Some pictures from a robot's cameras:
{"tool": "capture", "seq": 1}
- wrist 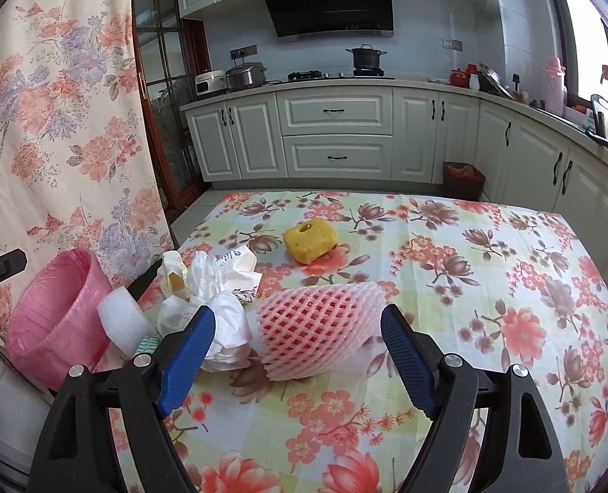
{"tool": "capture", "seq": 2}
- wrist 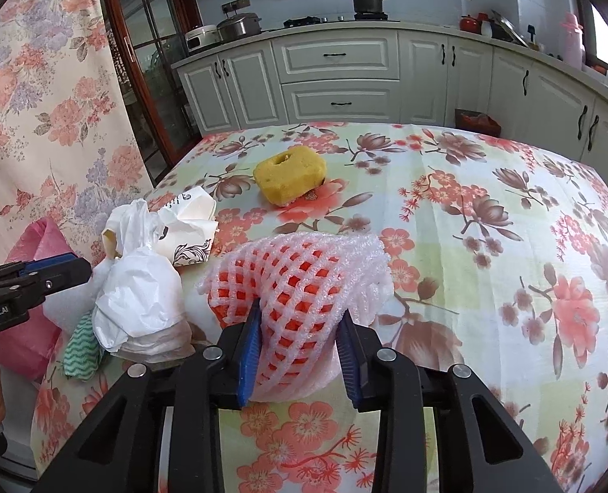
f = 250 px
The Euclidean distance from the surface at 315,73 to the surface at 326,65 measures 90 mm.
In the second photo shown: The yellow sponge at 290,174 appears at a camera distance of 234 mm.
